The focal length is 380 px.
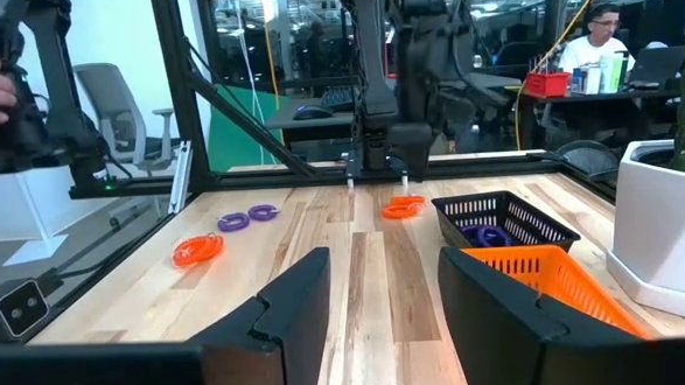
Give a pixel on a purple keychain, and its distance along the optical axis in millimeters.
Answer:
(488,235), 469 millimeters

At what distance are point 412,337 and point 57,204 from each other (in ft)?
11.138

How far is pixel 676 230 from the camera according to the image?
305mm

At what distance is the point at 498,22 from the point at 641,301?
10.957 ft

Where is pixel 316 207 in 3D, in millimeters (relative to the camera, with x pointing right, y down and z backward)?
(-45, 26, -668)

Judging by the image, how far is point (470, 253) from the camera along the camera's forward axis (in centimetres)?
36.6

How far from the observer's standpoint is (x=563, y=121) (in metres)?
2.559

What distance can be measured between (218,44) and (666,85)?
3.869 metres

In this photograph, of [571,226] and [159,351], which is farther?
[571,226]

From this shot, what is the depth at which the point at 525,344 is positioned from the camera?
62 millimetres

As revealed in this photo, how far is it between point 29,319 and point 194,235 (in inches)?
9.41

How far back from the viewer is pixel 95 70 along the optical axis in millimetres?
2856

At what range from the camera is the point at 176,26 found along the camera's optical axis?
69.7 centimetres

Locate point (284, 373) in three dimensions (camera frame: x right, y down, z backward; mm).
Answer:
(-9, 29, -59)

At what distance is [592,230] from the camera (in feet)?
1.649

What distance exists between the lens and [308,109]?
1296mm

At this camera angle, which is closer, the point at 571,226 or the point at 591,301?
the point at 591,301

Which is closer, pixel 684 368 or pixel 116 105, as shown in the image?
pixel 684 368
